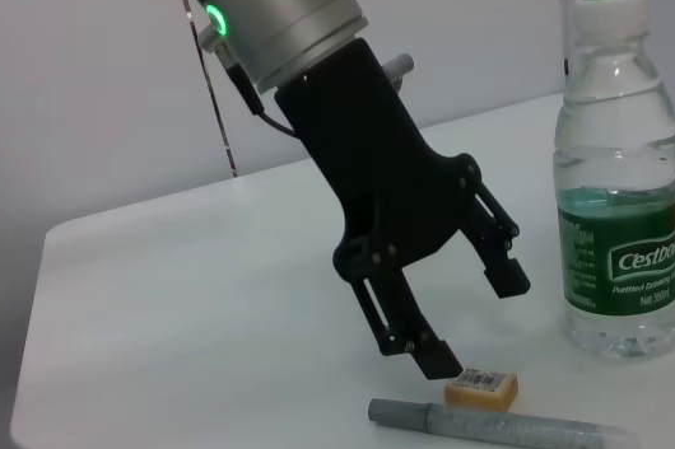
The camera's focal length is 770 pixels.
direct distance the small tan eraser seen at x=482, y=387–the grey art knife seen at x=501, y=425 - 29 millimetres
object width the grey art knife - 16 millimetres
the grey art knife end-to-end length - 132 millimetres
